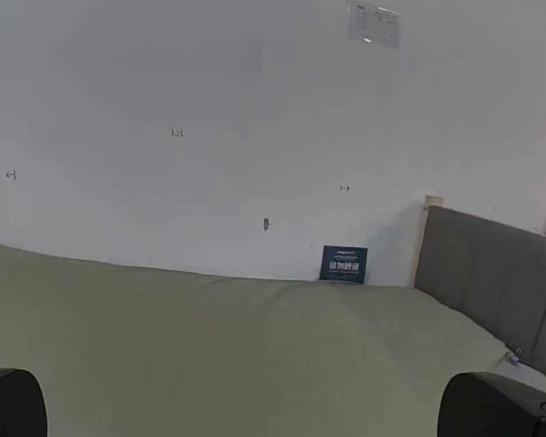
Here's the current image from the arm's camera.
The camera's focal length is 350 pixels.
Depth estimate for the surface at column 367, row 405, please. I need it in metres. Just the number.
0.56
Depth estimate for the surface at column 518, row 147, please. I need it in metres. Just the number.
1.36
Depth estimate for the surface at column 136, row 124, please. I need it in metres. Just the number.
1.12
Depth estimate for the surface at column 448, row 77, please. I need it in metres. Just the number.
1.25
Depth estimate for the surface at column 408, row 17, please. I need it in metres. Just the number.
1.19
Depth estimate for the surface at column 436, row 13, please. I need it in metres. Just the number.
1.20
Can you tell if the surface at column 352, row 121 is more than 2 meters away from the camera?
no
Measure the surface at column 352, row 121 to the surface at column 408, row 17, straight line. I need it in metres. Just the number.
0.51
